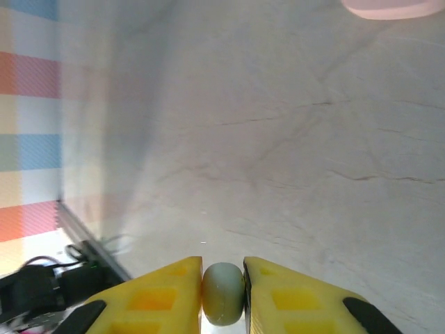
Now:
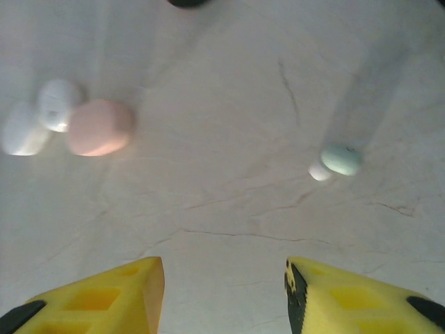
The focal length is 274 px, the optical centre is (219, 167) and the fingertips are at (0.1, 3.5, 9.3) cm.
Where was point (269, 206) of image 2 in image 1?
out of view
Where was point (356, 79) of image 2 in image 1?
out of view
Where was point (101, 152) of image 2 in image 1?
[377, 16]
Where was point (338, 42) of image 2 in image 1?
out of view
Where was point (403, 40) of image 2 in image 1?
out of view
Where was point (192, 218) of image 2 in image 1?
out of view
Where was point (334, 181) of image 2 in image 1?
out of view
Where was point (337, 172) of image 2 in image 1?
out of view
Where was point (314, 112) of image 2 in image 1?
out of view
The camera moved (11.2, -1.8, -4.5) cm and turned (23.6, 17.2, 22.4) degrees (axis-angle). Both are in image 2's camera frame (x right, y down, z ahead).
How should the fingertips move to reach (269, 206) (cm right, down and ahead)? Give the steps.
Same point in image 1: out of view, so can't triangulate
Estimated depth ≈ 17.5 cm
Right of the camera = (x − centre x) × depth ÷ focal length = (269 − 219) × 17.5 ÷ 274 = 3.2 cm
Down from the camera = (y − centre y) × depth ÷ focal length = (206 − 167) × 17.5 ÷ 274 = 2.5 cm
Offset = (right, down, depth) − fingertips = (3.2, 2.5, 17.5) − (0.1, 3.5, 9.3) = (3.1, -1.0, 8.2) cm
Between the fingers? no
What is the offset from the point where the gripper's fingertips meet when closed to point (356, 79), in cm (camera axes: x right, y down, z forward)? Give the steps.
Same point in image 1: out of view, so can't triangulate
Estimated depth ≈ 15.4 cm
Right of the camera = (x − centre x) × depth ÷ focal length = (356 − 219) × 15.4 ÷ 274 = 7.7 cm
Down from the camera = (y − centre y) × depth ÷ focal length = (79 − 167) × 15.4 ÷ 274 = -4.9 cm
Offset = (right, down, depth) − fingertips = (7.7, -4.9, 15.4) − (0.1, 3.5, 9.3) = (7.6, -8.4, 6.1) cm
Between the fingers? no
